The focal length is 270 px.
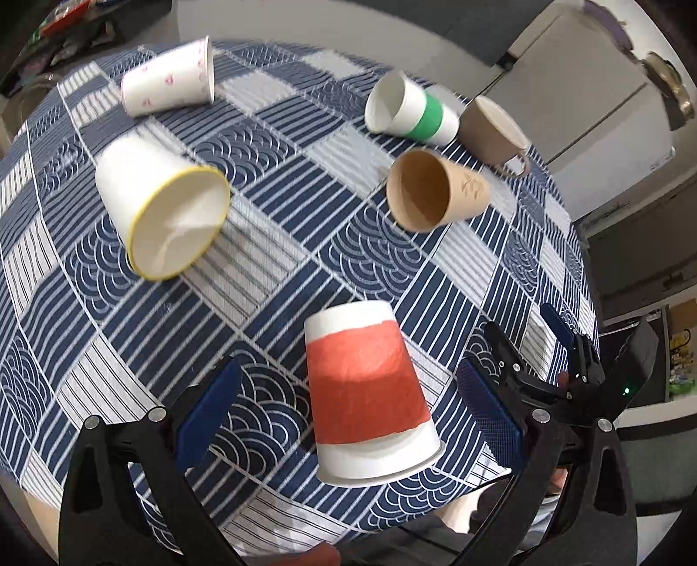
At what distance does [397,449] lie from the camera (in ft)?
0.34

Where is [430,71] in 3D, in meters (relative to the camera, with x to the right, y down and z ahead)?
(0.312, -0.803, 0.739)

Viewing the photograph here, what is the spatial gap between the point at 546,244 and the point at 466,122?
0.22 metres

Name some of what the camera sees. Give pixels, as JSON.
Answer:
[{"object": "red band", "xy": [366, 392]}]

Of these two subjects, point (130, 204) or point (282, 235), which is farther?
point (282, 235)

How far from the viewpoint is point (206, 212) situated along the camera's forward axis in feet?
0.52

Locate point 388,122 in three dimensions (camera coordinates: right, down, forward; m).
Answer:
(0.044, -0.173, 0.246)

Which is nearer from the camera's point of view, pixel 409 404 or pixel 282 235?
pixel 409 404

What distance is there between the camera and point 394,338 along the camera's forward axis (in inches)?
5.29

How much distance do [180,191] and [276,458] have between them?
0.17 metres

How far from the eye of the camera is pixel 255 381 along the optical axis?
15.4 centimetres

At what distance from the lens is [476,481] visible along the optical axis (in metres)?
0.18

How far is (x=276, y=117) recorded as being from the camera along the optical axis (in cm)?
22.4

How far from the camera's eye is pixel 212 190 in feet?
0.48

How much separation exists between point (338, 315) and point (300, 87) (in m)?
0.28

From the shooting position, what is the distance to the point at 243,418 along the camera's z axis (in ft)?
0.47

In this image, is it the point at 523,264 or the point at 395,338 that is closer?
the point at 395,338

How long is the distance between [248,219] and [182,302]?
0.252 ft
